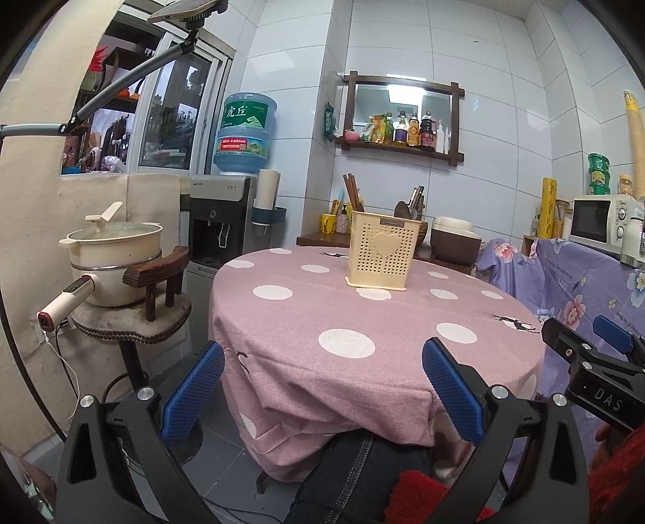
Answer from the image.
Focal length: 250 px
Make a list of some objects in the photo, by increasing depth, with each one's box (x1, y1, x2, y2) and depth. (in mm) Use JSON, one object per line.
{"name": "cream plastic basket", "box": [345, 211, 421, 291], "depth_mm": 492}
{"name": "wooden chopsticks", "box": [343, 173, 364, 212], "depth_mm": 525}
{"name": "blue water bottle", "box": [213, 93, 277, 175], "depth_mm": 920}
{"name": "paper towel roll", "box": [254, 169, 281, 210], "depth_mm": 942}
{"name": "black water dispenser", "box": [186, 175, 284, 347], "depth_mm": 1002}
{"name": "wooden framed mirror", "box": [336, 71, 465, 166], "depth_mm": 1278}
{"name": "yellow cup", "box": [320, 214, 337, 234], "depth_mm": 1353}

